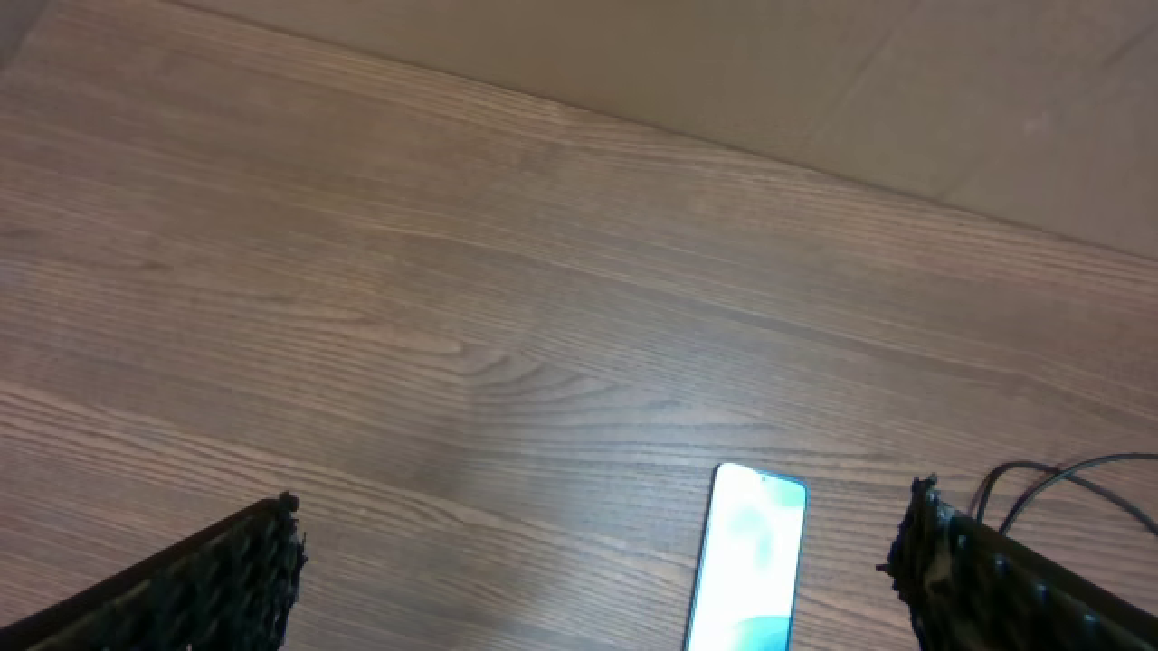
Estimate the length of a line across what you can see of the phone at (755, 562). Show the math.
True span: about 7.4 cm
Endpoints: (703, 556), (796, 568)
Span in pixels = sqrt((796 - 703)^2 + (568 - 556)^2) = 94 px
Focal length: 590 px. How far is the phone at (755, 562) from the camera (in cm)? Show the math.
Distance = focal length * true span / span in pixels = 590 * 7.4 / 94 = 46.4 cm
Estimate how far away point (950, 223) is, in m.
0.564
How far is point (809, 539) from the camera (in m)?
0.465
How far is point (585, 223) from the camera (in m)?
0.533
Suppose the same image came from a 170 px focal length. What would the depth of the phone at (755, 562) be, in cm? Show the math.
Distance = focal length * true span / span in pixels = 170 * 7.4 / 94 = 13.4 cm
